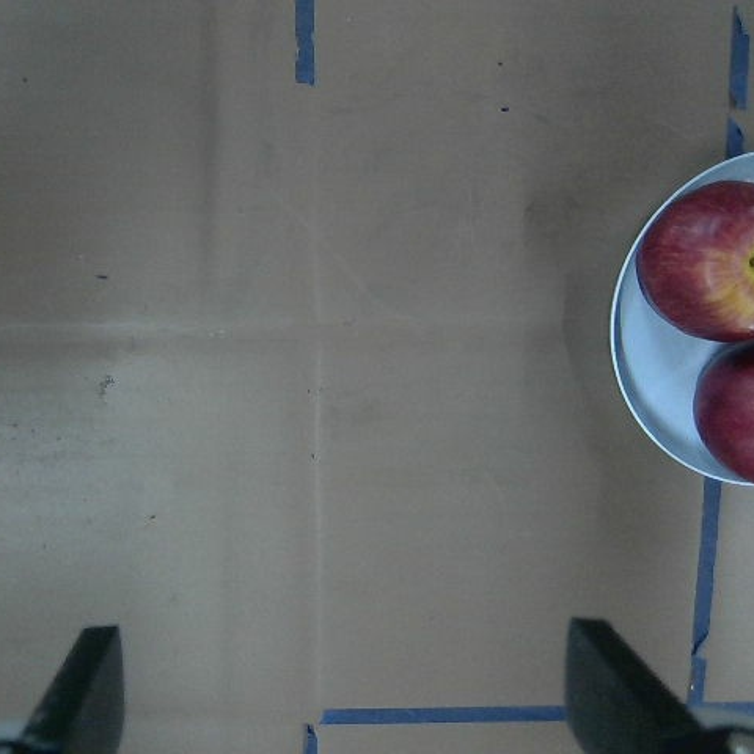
Would you be wrong to say the apple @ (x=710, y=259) is in neither the centre nor the left of the picture?
[A] no
[B] yes
Answer: A
Starting from the middle of the photo, should the arm slide right or left to touch the plate @ (x=657, y=360)?
[A] left
[B] right
Answer: B
Would turning the camera to the left make the apple drift toward the edge of the frame?
[A] no
[B] yes
Answer: B
